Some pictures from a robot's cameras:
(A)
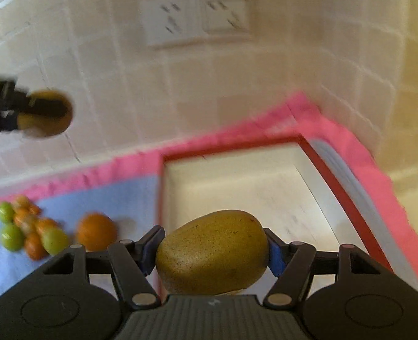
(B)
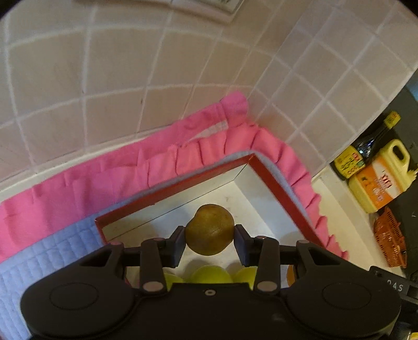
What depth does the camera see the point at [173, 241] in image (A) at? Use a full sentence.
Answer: Along the camera's viewing axis, the point at [173, 241] in image (A) is 105mm out.
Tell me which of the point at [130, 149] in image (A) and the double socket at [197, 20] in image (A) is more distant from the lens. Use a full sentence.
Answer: Between the point at [130, 149] in image (A) and the double socket at [197, 20] in image (A), the more distant from the lens is the point at [130, 149] in image (A).
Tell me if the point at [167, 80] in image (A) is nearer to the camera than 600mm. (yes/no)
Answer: yes
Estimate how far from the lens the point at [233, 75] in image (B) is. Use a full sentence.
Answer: Seen from the camera, the point at [233, 75] in image (B) lies at a depth of 269mm.
